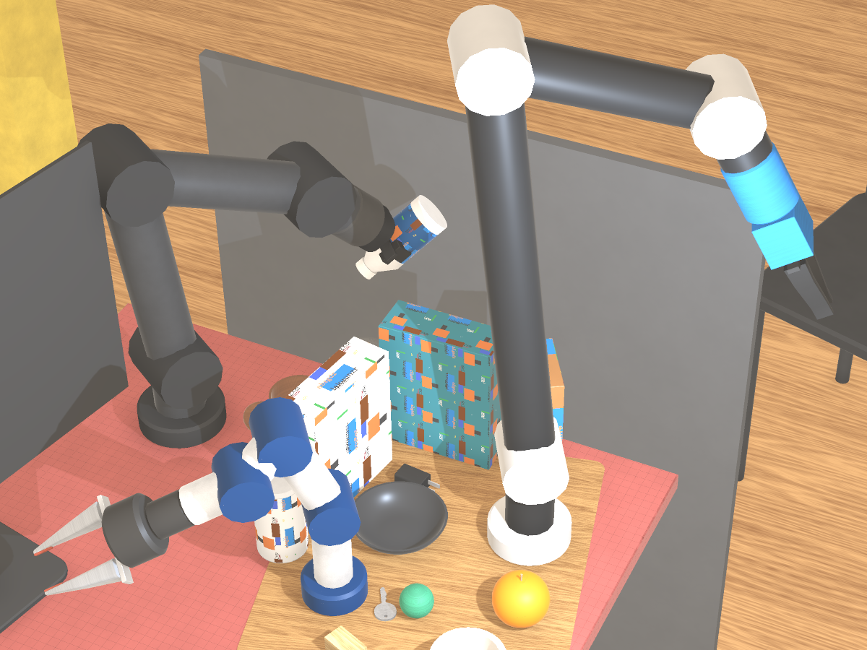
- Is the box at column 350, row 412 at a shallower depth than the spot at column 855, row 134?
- Yes.
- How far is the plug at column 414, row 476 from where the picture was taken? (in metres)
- The plug at column 414, row 476 sits about 2.47 m away.
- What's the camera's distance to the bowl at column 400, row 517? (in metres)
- Estimated at 2.44 m.
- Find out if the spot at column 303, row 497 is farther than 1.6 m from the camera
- Yes.
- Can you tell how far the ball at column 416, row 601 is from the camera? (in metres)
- I'd estimate 2.28 m.
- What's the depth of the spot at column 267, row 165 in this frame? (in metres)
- The spot at column 267, row 165 sits about 2.41 m away.
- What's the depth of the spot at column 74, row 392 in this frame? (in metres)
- I'd estimate 2.36 m.
